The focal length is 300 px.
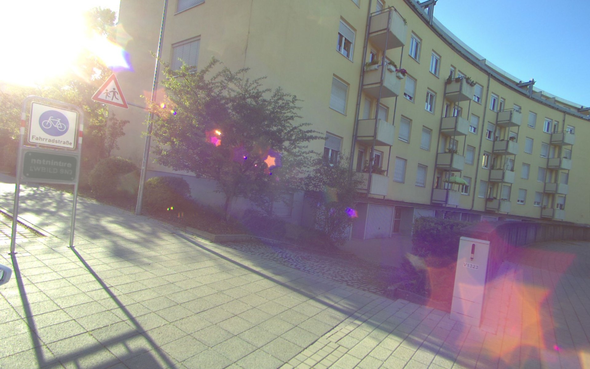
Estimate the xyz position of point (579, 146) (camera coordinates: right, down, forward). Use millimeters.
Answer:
(34690, -5446, 37197)

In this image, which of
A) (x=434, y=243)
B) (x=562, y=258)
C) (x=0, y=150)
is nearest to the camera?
(x=434, y=243)

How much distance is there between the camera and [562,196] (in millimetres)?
36651

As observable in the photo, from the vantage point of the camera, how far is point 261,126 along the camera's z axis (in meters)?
8.18

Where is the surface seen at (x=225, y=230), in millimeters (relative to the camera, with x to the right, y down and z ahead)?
(-1820, 920, 7755)

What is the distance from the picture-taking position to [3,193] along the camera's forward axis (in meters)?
10.0

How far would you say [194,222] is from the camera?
795 centimetres

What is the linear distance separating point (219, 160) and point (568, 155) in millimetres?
45899

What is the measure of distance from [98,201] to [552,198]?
45.1m

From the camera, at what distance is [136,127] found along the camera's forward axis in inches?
591

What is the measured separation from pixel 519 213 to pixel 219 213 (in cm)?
3623

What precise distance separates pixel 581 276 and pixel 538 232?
877 centimetres

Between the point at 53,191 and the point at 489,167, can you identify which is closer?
the point at 53,191

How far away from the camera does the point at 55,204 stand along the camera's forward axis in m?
8.83

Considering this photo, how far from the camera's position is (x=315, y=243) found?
10.8m

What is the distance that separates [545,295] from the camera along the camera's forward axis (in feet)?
17.3

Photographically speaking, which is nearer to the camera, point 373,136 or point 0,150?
point 373,136

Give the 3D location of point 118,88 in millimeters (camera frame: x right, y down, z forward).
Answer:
(-4375, -2470, 7472)

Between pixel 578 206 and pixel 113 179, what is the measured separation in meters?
49.7

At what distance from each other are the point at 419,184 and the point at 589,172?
102 feet

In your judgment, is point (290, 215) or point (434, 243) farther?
point (290, 215)

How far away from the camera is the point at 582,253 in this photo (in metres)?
13.7

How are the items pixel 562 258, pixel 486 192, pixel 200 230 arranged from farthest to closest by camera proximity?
pixel 486 192 > pixel 562 258 > pixel 200 230
